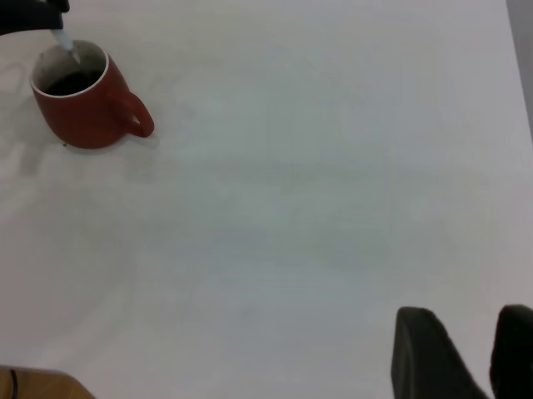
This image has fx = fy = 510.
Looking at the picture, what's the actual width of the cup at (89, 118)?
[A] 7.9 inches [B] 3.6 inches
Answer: [B]
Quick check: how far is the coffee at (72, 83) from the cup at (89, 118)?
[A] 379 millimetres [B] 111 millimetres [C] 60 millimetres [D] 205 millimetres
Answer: [C]
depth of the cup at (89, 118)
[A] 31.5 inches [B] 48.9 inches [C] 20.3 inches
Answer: [C]
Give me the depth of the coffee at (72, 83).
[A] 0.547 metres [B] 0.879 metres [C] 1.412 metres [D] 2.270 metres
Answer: [A]
